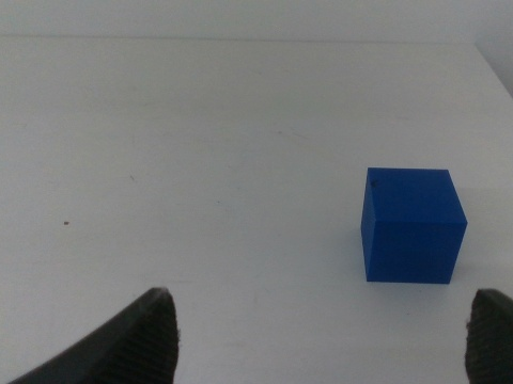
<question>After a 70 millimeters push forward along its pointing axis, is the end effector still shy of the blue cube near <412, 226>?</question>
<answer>yes</answer>
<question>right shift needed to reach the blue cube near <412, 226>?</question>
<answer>yes</answer>
